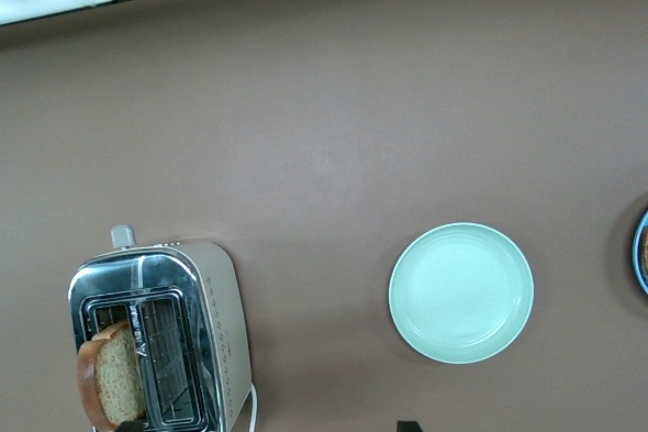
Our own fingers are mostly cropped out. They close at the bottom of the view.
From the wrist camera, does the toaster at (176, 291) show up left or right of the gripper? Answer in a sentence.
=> Measured against the claw, the toaster at (176, 291) lies left.
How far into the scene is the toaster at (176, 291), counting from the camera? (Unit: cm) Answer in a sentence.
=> The range from the camera to the toaster at (176, 291) is 45.0cm.
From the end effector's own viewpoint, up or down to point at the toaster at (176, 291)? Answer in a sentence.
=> Judging by the wrist camera, the tool tip reaches alignment with the toaster at (176, 291) by moving up.
